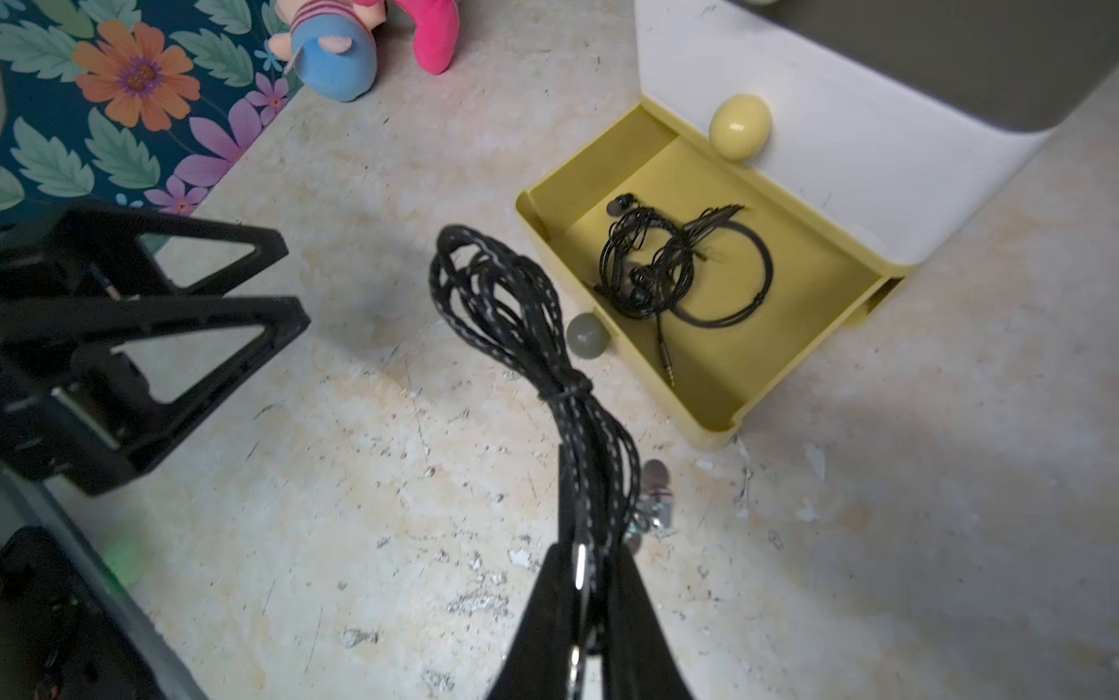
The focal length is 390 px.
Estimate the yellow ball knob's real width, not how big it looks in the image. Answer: 1.1 inches
